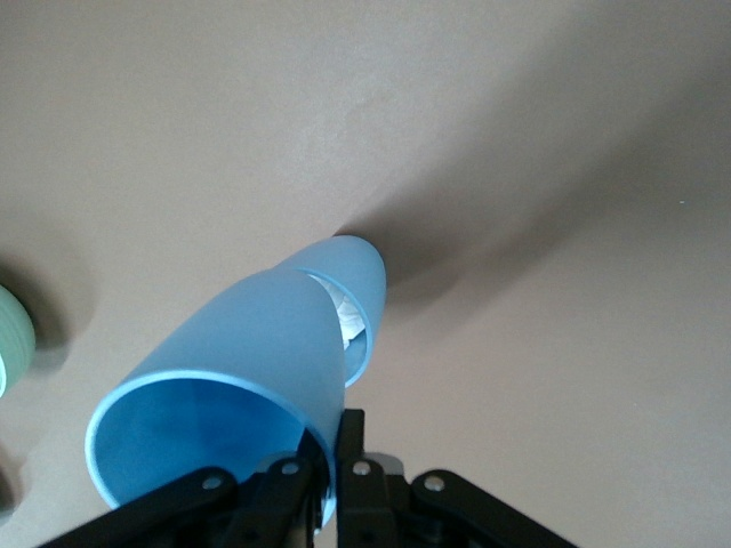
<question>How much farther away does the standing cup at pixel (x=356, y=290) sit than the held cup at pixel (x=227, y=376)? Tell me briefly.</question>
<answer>About 12.8cm.</answer>
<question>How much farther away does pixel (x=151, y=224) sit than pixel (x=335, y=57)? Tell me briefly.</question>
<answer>About 7.8cm.</answer>
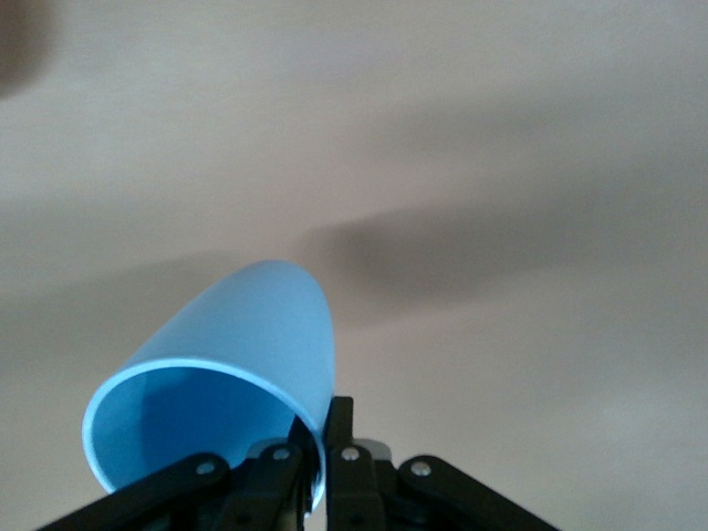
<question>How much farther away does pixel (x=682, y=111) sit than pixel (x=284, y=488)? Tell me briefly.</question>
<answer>About 19.3cm.</answer>
